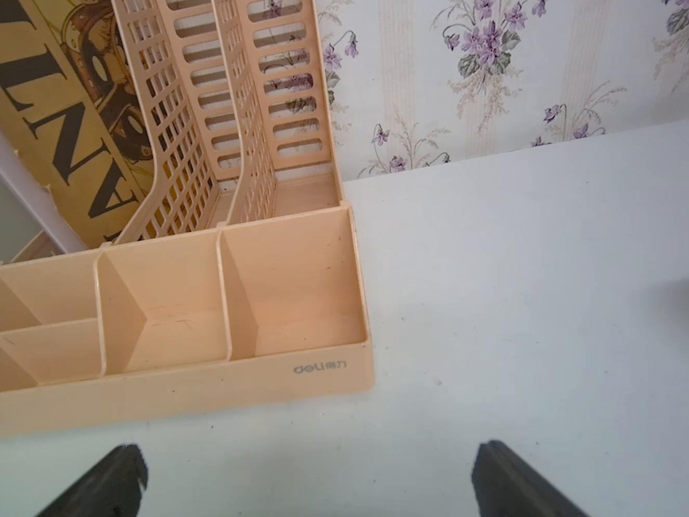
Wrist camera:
[INFO] pixel (462, 40) observed depth: 0.419 m
[INFO] pixel (649, 36) z-depth: 0.436 m
[INFO] distance between pixel (661, 501) and pixel (676, 105): 0.493 m
